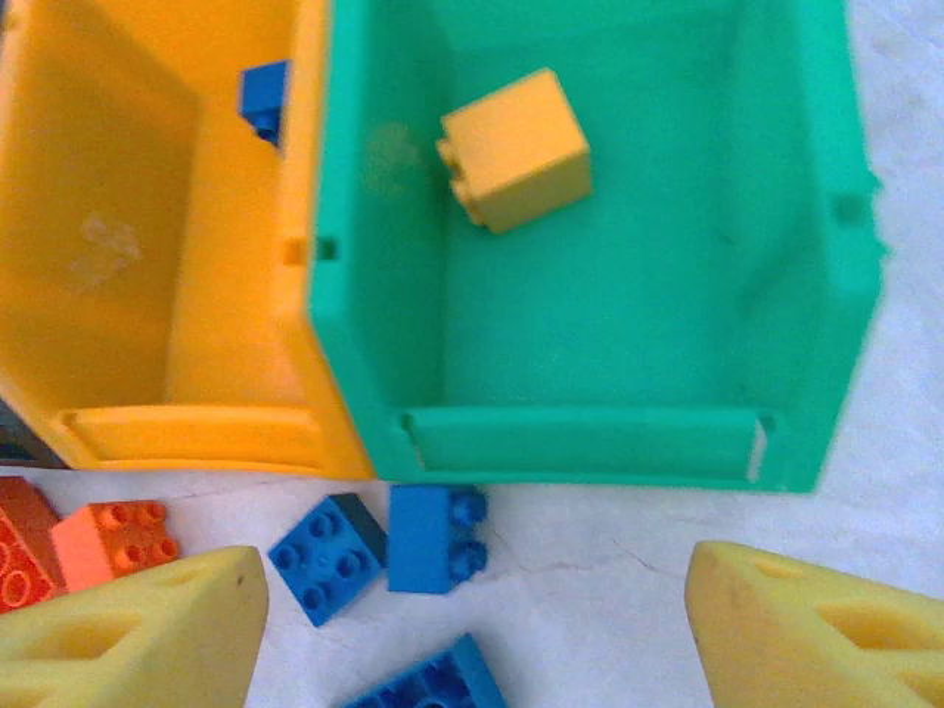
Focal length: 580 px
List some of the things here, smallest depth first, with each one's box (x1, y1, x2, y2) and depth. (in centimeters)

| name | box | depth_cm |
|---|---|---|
| blue toy brick | [388, 485, 487, 594] | 17.0 |
| yellow toy brick | [437, 68, 591, 233] | 18.1 |
| green plastic bin | [310, 0, 884, 491] | 18.8 |
| blue toy brick | [268, 494, 386, 627] | 19.1 |
| red toy brick | [52, 500, 180, 593] | 20.4 |
| blue toy brick | [240, 62, 288, 146] | 21.3 |
| orange plastic bin | [0, 0, 373, 478] | 23.4 |

